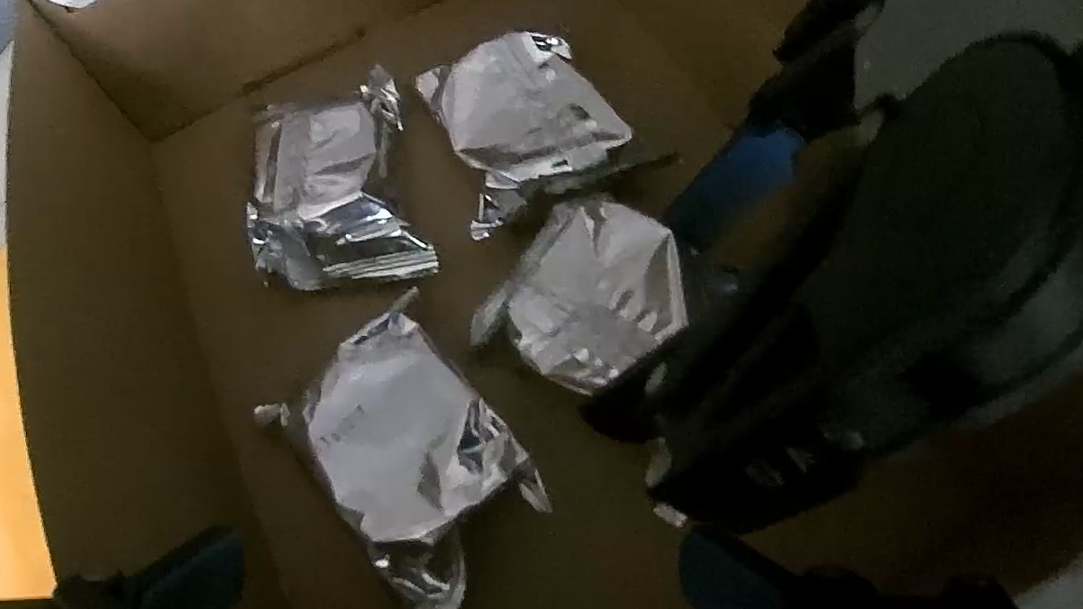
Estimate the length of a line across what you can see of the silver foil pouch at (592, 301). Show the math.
Real size ≈ 5.8 cm
Edge pixels: (540, 372), (654, 220)
Size in the image = √((654 − 540)² + (372 − 220)²) = 190 px
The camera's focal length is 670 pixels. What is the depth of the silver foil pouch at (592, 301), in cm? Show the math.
Distance = focal length × real size / size in the image = 670 × 5.8 / 190 = 20.5 cm
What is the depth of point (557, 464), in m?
0.208
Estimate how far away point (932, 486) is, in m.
0.185
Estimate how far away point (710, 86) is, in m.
0.232
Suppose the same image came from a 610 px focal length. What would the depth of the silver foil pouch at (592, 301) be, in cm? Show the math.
Distance = focal length × real size / size in the image = 610 × 5.8 / 190 = 18.6 cm
